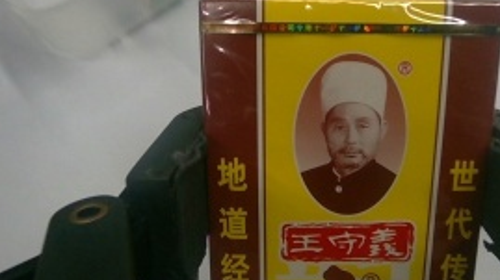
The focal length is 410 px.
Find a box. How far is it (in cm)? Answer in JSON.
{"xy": [350, 78], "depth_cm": 8.0}
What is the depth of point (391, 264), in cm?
8.7
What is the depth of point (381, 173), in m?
0.08
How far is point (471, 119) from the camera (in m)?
0.08
